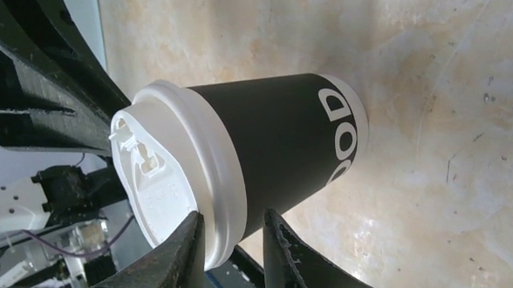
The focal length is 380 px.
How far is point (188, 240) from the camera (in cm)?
10.8
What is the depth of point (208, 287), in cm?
49.5
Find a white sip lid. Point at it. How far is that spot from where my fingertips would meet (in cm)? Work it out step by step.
Where the fingertips would meet: at (236, 217), depth ~ 14.9 cm
White sip lid: at (175, 158), depth ~ 14.3 cm
Forward = object depth - fingertip depth = 14.3 - 14.9 = -0.6 cm
Right of the fingertips ~ -2.3 cm
Down from the fingertips ~ -2.3 cm
Distance = sqrt(forward**2 + right**2 + down**2) = sqrt((-0.6)**2 + (-2.3)**2 + (-2.3)**2) = 3.3 cm
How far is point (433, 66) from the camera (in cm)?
17.1
